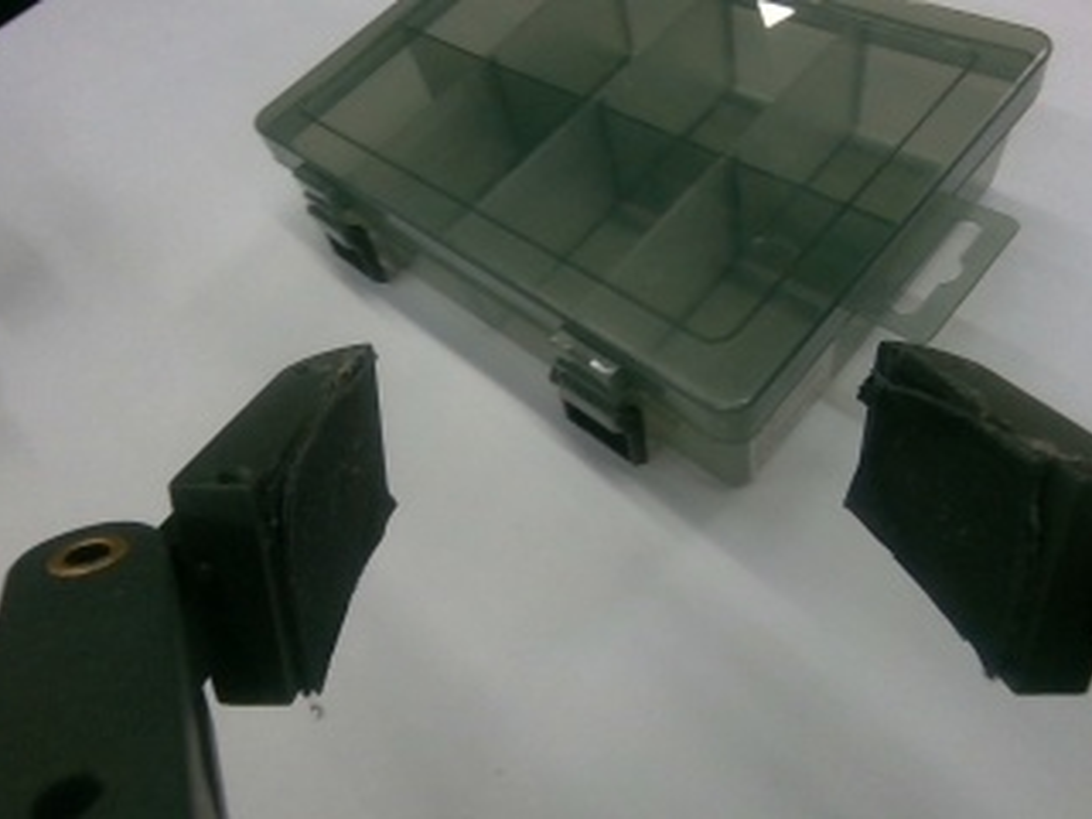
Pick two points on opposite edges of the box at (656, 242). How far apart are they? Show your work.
Actual size ≈ 19.5 cm
Opposite edges: (332, 242), (1004, 242)
Size in the image = 1004 − 332 = 672 px
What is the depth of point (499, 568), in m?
0.20
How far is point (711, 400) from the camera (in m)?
0.16
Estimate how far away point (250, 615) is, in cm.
7.3
